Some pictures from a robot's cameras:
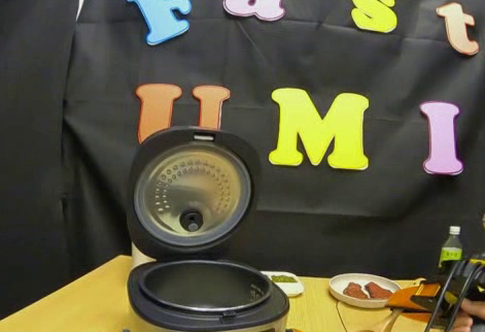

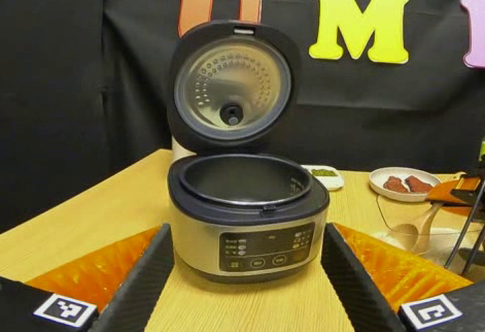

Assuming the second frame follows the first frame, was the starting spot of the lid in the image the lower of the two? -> yes
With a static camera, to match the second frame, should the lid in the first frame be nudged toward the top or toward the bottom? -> toward the top
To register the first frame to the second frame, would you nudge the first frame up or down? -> up
